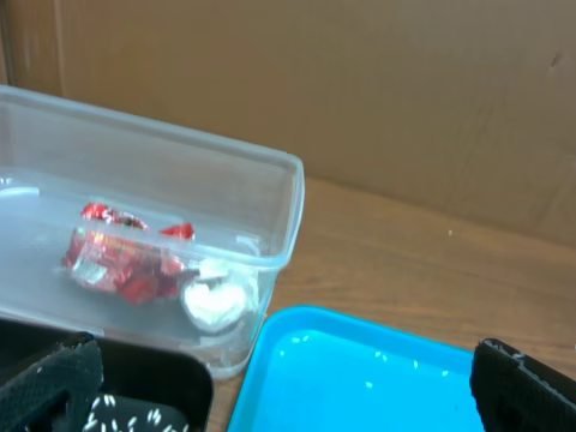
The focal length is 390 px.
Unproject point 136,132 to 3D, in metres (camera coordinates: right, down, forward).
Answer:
(-0.150, -0.083, 0.385)

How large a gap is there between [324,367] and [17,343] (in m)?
0.208

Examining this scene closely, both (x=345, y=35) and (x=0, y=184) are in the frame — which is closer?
(x=0, y=184)

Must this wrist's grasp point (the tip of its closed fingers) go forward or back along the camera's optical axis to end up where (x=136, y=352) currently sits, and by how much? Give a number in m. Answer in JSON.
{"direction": "forward", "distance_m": 0.137}

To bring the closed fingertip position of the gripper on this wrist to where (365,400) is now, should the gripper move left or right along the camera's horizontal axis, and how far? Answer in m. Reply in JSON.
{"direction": "right", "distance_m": 0.058}

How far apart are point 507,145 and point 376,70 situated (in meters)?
0.221

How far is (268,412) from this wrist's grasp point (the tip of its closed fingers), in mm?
192

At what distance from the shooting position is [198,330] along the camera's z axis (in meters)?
0.263

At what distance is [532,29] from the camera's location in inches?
19.42

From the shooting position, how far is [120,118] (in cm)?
38.0

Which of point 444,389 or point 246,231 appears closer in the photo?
point 444,389

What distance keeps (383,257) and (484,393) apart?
0.386m

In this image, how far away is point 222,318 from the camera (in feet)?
0.875

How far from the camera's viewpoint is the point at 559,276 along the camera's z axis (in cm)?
52.4

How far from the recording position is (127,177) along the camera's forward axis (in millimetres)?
410

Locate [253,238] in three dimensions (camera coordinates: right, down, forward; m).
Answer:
(-0.037, 0.024, 0.427)

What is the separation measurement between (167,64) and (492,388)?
2.017 feet

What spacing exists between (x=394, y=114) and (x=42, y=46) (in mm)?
559

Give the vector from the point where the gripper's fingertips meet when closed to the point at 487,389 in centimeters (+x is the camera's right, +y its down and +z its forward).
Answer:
(4.7, 0.6, -0.6)

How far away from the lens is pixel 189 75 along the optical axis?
59.2 centimetres

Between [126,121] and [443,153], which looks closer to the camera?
[126,121]

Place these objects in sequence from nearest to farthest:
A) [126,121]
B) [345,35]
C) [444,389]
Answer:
1. [444,389]
2. [126,121]
3. [345,35]

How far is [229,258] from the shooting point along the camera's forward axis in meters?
0.230

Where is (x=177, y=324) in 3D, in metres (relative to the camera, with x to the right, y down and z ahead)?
(-0.074, 0.073, 0.261)

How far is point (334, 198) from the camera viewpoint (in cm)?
58.0

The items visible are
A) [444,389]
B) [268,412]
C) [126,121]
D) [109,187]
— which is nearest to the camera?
[268,412]

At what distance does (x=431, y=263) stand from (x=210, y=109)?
0.395 m
